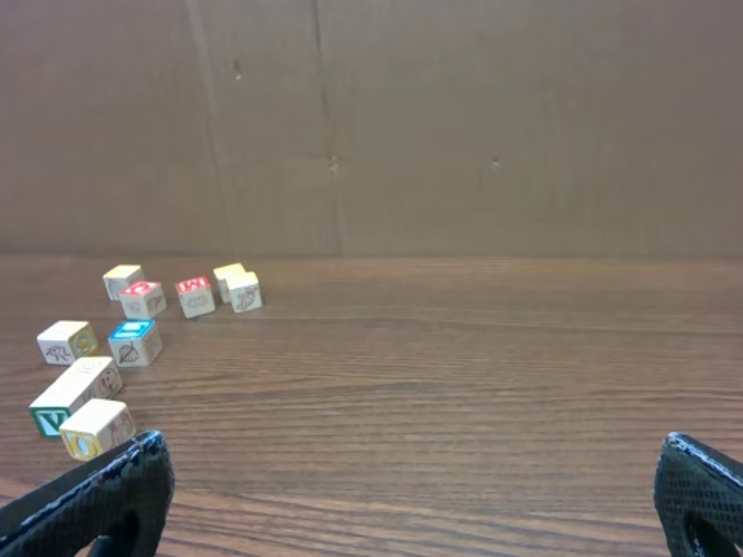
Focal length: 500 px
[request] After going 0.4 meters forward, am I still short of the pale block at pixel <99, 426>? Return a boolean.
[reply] false
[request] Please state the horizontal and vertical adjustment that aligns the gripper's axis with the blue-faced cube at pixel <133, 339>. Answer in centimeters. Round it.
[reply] left 24 centimeters; down 16 centimeters
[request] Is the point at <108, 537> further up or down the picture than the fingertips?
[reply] down
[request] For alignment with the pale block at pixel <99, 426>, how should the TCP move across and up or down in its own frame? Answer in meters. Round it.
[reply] left 0.21 meters; down 0.16 meters
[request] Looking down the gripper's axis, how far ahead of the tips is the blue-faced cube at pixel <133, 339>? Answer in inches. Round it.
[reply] about 12 inches
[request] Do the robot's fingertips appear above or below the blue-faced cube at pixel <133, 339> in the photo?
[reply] below
